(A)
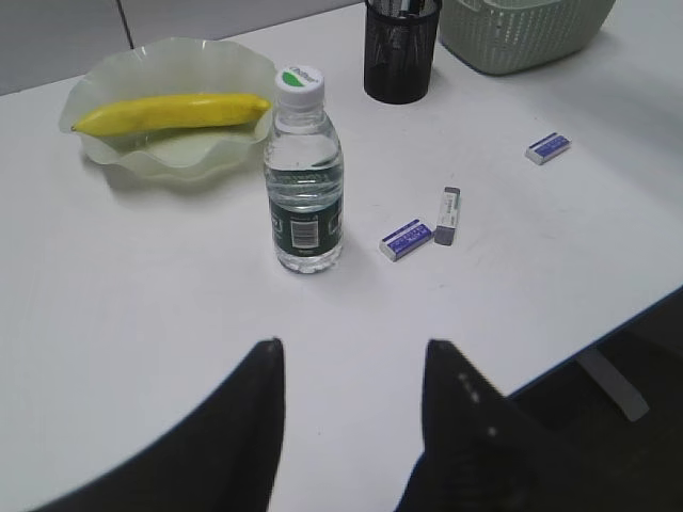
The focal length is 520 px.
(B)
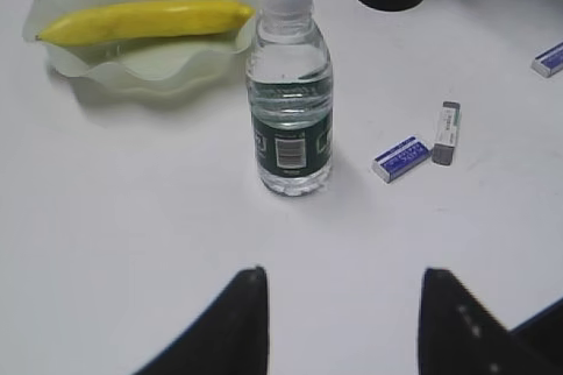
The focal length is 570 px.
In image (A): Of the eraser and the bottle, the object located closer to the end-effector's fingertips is the bottle.
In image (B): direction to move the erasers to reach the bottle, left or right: left
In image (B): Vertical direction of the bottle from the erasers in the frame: up
